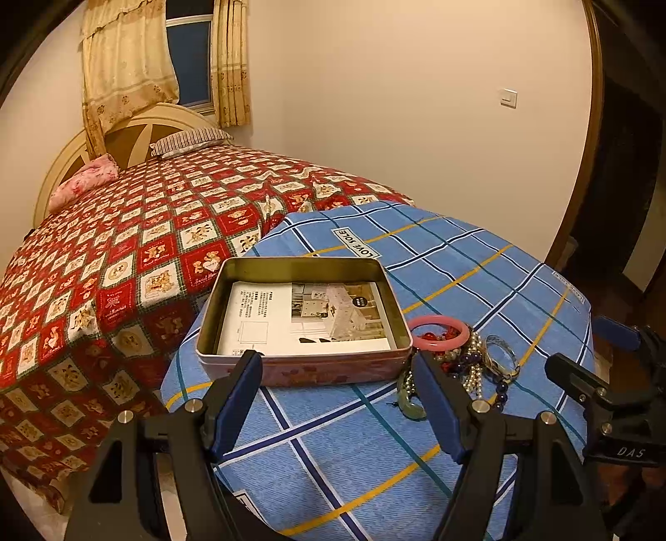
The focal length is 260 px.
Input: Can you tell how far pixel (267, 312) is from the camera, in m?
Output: 0.298
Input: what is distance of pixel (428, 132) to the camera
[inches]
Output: 48.6
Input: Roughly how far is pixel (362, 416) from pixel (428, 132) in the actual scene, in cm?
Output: 153.7
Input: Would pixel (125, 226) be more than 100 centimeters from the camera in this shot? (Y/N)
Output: N.
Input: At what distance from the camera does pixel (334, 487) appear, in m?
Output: 0.154
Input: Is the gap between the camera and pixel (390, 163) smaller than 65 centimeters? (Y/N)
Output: N.
